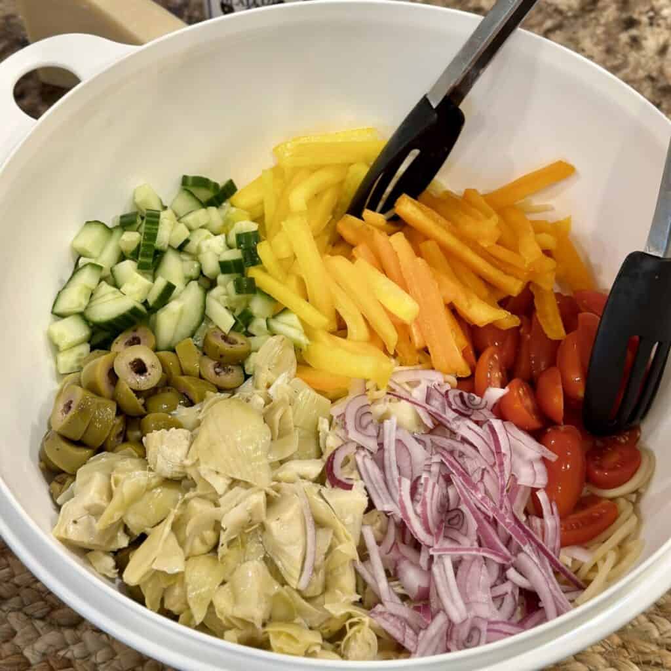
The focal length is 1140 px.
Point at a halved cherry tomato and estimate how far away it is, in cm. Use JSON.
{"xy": [564, 468], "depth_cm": 45.4}
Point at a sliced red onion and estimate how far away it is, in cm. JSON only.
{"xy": [308, 541], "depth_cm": 40.5}
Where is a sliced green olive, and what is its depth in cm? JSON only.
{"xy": [73, 412], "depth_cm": 43.2}
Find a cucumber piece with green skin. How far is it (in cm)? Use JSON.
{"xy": [148, 240], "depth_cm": 48.4}
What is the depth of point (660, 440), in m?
0.46
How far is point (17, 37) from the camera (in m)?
0.61
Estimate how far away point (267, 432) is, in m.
0.43
